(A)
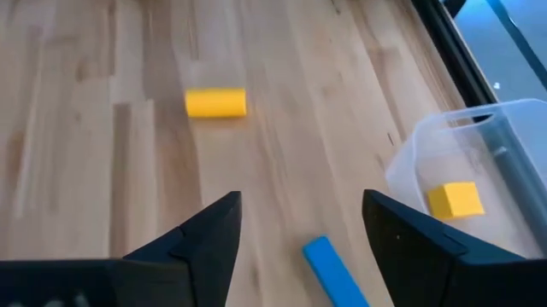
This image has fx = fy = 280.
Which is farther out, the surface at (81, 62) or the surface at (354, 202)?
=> surface at (81, 62)
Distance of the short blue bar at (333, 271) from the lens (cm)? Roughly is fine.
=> 24
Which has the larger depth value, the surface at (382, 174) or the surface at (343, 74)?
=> surface at (343, 74)
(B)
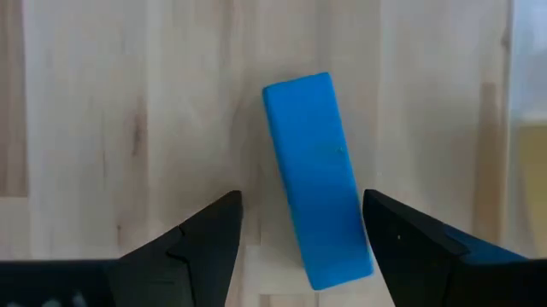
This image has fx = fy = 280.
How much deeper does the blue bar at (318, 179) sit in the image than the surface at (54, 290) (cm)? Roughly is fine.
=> 6
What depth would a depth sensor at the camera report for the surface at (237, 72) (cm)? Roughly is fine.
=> 11
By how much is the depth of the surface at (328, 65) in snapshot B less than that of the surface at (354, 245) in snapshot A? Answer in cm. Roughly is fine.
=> 16
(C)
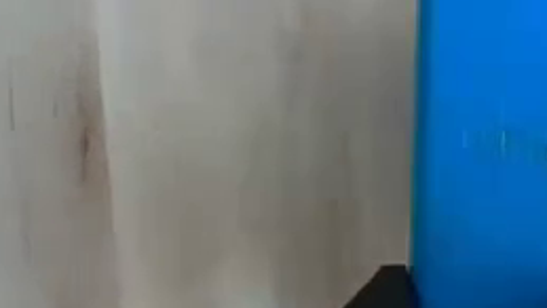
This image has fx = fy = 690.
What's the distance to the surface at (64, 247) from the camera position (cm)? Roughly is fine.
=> 14
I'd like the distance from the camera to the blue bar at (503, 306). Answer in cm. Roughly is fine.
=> 9
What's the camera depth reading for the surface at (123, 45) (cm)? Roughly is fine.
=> 13
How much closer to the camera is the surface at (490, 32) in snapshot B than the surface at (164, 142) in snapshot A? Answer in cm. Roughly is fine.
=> 18
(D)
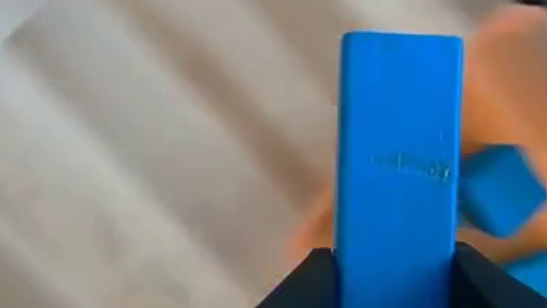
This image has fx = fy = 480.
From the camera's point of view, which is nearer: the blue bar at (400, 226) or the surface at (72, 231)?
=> blue bar at (400, 226)
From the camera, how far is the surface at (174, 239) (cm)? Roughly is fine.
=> 22
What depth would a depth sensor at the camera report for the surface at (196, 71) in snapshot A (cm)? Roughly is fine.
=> 34
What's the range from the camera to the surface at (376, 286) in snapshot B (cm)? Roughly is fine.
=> 12
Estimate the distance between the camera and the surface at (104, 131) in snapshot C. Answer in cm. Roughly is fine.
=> 14
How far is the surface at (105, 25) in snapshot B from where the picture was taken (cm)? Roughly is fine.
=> 11
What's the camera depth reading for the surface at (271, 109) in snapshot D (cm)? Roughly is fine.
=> 22
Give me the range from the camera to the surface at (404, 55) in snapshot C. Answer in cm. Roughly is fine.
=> 13
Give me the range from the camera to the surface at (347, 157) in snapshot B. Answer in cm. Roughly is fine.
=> 10
